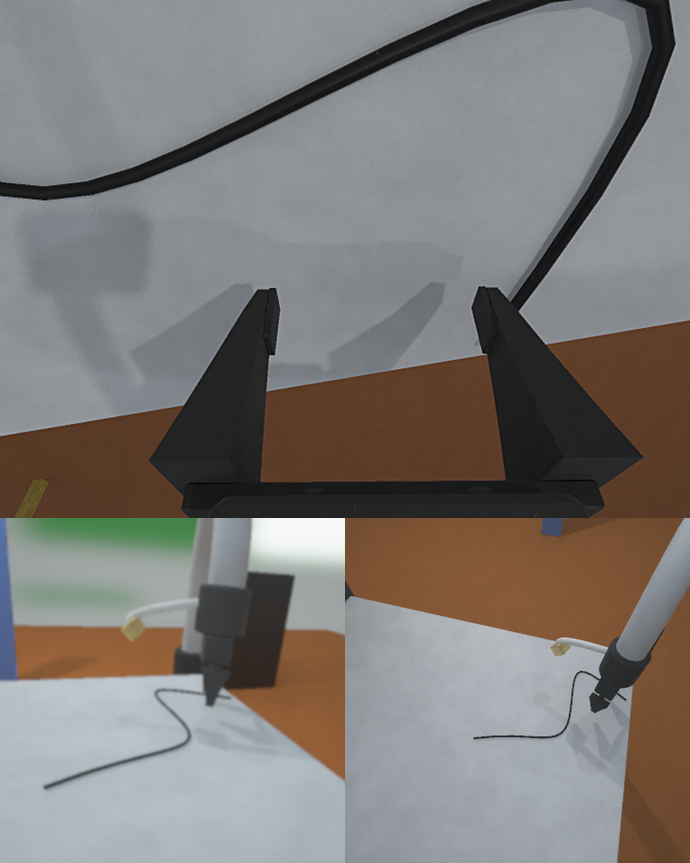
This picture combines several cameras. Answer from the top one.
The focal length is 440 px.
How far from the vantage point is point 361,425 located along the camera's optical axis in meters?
1.89

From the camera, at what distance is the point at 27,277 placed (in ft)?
0.55

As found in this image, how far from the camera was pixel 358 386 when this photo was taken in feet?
5.42

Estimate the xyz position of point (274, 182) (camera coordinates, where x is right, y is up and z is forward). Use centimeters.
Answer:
(-2.1, 2.3, 13.3)

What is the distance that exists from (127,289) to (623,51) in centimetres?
17.5

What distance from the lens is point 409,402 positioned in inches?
68.00

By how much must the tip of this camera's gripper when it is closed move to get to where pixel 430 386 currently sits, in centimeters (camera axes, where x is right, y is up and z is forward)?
(30.7, -45.8, 148.9)

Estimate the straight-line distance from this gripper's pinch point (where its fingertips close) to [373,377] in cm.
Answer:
152.2

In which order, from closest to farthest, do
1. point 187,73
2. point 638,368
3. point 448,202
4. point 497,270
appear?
point 187,73
point 448,202
point 497,270
point 638,368

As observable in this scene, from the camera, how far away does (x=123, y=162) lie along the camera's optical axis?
0.13 metres

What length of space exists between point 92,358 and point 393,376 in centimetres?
146.1

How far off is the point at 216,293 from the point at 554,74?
0.13 metres

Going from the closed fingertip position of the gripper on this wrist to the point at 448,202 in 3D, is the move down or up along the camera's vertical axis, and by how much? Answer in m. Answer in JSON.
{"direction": "up", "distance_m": 0.030}

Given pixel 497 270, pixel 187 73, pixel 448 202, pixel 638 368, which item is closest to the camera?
pixel 187 73

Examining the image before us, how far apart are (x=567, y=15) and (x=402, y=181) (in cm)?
5.6

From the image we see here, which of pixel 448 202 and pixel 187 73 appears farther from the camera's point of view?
pixel 448 202

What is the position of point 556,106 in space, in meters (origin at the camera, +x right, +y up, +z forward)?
(0.054, 0.039, 0.113)

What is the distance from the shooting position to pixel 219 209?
0.463 ft

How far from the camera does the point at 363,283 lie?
0.537 ft

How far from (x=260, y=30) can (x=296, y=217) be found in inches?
2.23

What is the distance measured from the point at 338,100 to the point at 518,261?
84 millimetres

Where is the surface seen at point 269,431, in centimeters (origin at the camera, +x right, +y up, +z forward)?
(-33.9, -76.5, 196.1)

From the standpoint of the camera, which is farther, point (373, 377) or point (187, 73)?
point (373, 377)

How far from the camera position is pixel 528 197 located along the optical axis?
13.3cm

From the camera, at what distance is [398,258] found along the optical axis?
6.05 inches

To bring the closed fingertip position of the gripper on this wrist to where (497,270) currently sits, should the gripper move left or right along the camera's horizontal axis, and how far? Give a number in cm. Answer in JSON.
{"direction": "right", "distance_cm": 4.4}
